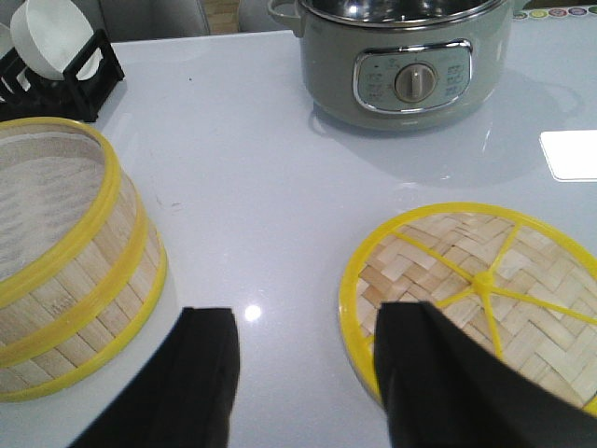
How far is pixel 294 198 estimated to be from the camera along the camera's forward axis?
0.51 meters

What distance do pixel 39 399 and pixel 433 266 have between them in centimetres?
34.3

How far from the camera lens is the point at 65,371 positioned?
373mm

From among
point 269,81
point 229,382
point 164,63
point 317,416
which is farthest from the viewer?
point 164,63

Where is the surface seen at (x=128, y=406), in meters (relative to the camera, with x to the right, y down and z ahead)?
(-0.027, 0.032, 0.076)

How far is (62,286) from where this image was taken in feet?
1.08

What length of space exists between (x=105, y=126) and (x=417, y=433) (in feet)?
2.15

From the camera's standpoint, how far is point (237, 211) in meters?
0.50

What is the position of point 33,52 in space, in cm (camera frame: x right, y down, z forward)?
(-33.2, -20.3, 58.6)

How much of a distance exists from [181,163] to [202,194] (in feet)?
0.22

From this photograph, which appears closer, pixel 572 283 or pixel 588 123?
pixel 572 283

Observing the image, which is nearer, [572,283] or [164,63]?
[572,283]

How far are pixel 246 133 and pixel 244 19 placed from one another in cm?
34.0

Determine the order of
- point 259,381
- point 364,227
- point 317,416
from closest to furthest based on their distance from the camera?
point 317,416 < point 259,381 < point 364,227

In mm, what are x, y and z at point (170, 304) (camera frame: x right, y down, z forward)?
(-117, 85, 429)

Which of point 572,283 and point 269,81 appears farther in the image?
point 269,81

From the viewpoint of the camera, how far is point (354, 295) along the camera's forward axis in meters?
0.39

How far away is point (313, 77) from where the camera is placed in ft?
1.78

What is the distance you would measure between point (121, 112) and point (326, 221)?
37.0 centimetres

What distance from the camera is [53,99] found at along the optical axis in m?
0.65

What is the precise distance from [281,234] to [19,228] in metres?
0.23

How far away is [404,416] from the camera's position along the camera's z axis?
0.269 ft

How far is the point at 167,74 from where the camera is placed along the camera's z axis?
0.72 metres
